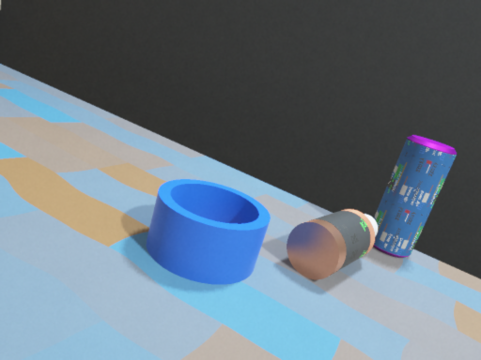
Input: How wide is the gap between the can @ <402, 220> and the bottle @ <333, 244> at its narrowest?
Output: 2.1 centimetres.
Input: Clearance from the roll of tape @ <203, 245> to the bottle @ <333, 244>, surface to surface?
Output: 2.8 centimetres.
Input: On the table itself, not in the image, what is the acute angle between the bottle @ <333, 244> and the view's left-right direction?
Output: 51 deg.
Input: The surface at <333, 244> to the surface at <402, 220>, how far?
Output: 14.6 centimetres.
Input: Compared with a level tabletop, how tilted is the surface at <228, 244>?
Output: 90 deg.
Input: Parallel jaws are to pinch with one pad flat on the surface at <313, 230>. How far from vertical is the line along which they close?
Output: 90 deg.
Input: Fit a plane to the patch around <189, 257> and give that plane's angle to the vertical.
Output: 0 deg.
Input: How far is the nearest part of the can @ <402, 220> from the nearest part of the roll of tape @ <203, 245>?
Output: 17.4 centimetres.
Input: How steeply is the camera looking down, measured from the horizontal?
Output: 17 deg.
